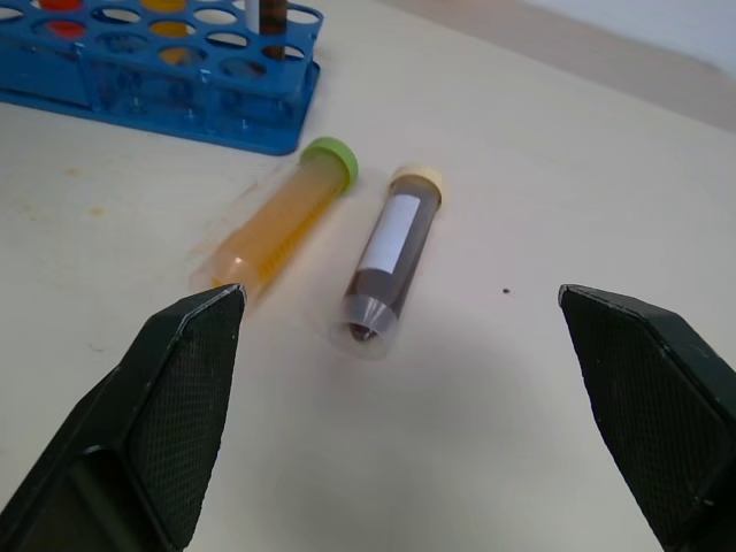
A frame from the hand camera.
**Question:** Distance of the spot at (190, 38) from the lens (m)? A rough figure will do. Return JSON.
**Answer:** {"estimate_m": 0.30}

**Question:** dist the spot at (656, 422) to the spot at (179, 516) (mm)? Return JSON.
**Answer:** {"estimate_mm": 74}

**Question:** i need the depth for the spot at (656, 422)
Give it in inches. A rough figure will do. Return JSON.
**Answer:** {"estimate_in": 3}

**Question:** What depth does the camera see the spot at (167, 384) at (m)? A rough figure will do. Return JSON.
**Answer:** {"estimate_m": 0.06}

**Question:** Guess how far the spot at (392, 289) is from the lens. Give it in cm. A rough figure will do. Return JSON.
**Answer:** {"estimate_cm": 21}

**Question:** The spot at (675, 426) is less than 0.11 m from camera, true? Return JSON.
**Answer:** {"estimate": true}

